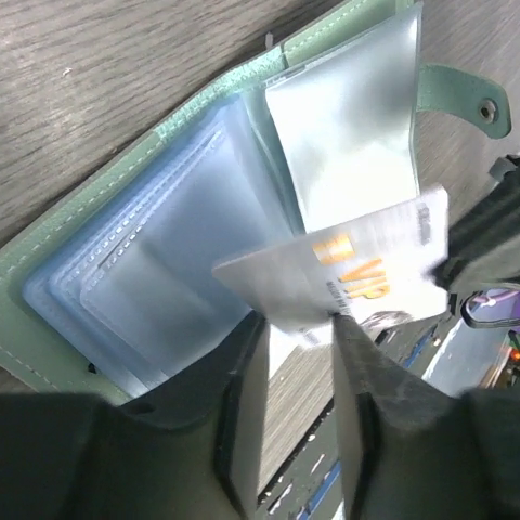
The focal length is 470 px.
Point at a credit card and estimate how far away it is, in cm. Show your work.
Pixel: (350, 270)
Opposite edges: (261, 312), (446, 248)
Apparent size = √((446 − 261)² + (312 − 248)²) = 196 px
Physical size ≈ 5.4 cm
Depth = focal length × physical size / apparent size = 470 × 5.4 / 196 = 12.9 cm
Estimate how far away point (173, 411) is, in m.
0.070
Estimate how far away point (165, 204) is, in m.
0.111
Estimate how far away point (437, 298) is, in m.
0.143
